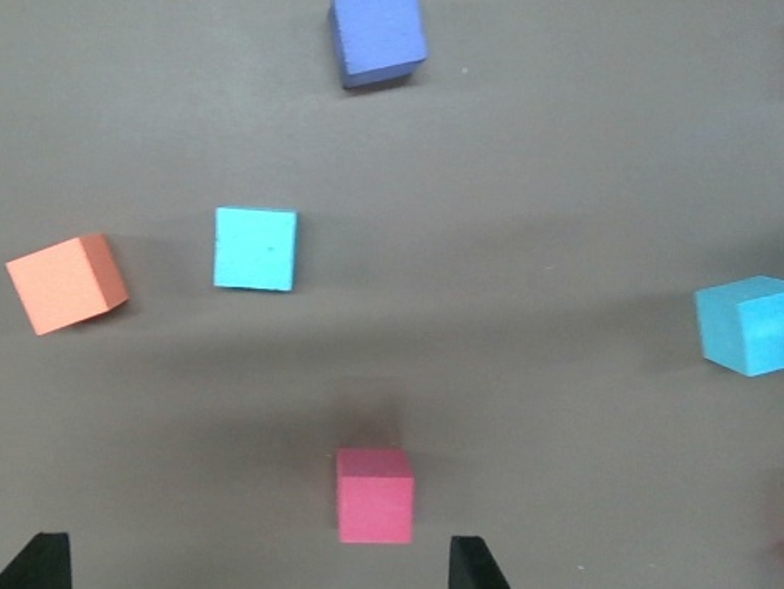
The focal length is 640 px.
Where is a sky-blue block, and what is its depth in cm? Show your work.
Position in the image: (756, 321)
Edges: (751, 279), (766, 372)
Size in pixels = √((766 − 751)² + (372 − 279)²) = 94 px
Real size ≈ 7.9 cm
Depth = focal length × real size ÷ size in pixels = 640 × 7.9 ÷ 94 = 53.8 cm
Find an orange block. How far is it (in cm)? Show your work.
Position in the image: (68, 282)
Edges: (22, 299), (115, 265)
Size in pixels = √((115 − 22)² + (299 − 265)²) = 99 px
Real size ≈ 7.7 cm
Depth = focal length × real size ÷ size in pixels = 640 × 7.7 ÷ 99 = 49.8 cm
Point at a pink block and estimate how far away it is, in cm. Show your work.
Position in the image: (373, 478)
Edges: (375, 450), (375, 543)
Size in pixels = 543 − 450 = 93 px
Real size ≈ 7.7 cm
Depth = focal length × real size ÷ size in pixels = 640 × 7.7 ÷ 93 = 53.0 cm
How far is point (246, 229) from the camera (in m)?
0.479
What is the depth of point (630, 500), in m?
0.586
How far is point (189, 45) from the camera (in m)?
0.512
